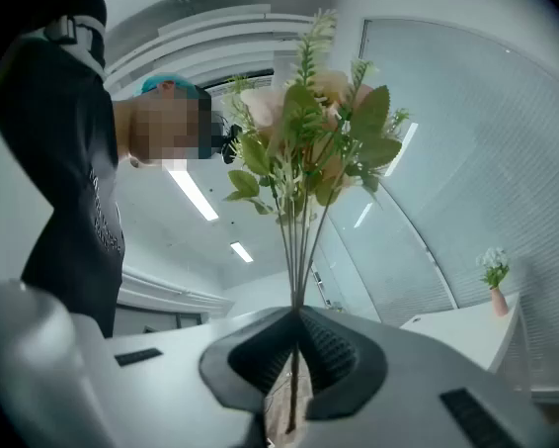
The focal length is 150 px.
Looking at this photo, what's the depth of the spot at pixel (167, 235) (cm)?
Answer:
279.3 centimeters
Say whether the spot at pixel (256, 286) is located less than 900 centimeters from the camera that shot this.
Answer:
yes
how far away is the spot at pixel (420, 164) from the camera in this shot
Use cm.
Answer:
59.6 centimeters
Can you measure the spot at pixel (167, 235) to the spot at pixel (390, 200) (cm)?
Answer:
371.7 centimeters
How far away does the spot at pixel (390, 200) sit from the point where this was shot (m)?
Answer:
0.908 meters
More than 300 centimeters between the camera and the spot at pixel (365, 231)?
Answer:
no
